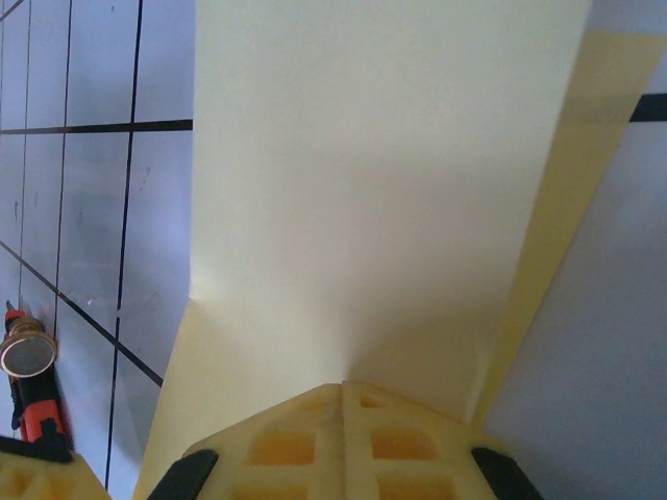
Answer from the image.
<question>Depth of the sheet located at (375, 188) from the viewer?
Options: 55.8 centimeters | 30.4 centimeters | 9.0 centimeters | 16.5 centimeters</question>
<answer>9.0 centimeters</answer>
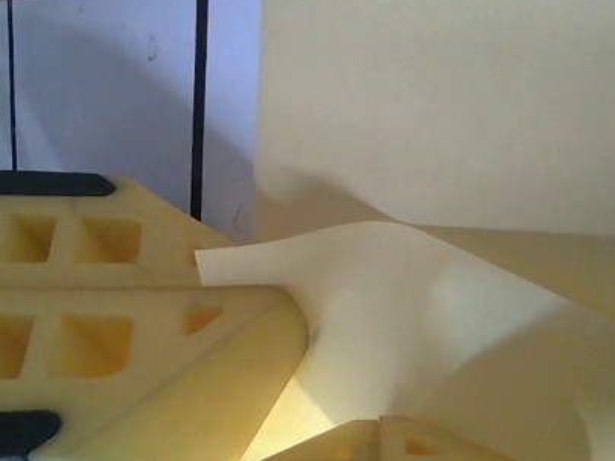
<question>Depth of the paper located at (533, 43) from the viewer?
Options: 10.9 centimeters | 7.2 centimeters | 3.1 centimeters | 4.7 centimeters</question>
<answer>7.2 centimeters</answer>
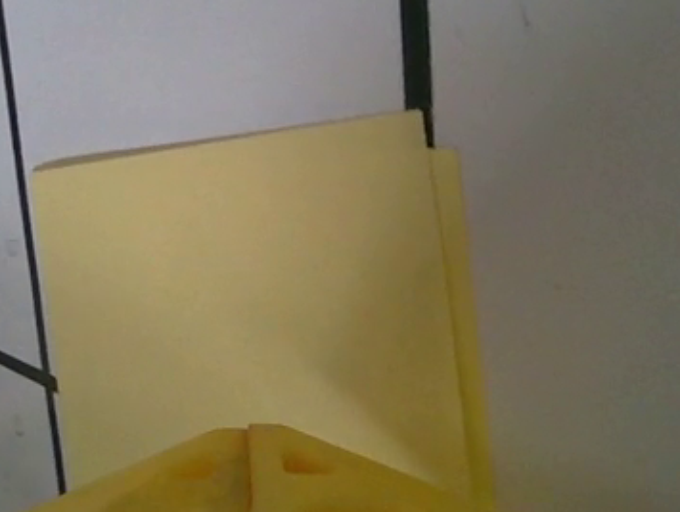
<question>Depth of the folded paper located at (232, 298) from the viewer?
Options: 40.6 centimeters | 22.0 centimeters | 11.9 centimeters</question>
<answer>11.9 centimeters</answer>
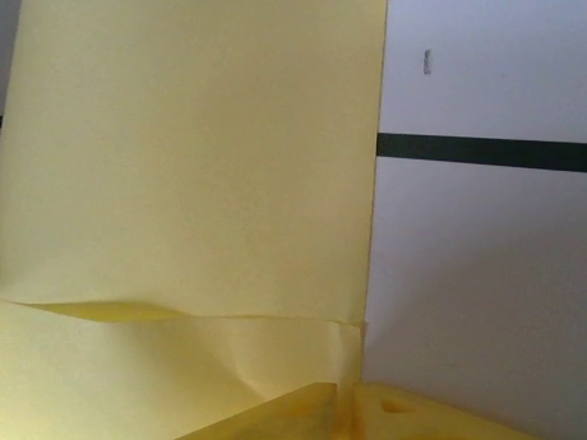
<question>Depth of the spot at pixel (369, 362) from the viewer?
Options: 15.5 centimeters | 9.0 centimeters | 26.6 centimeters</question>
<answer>9.0 centimeters</answer>
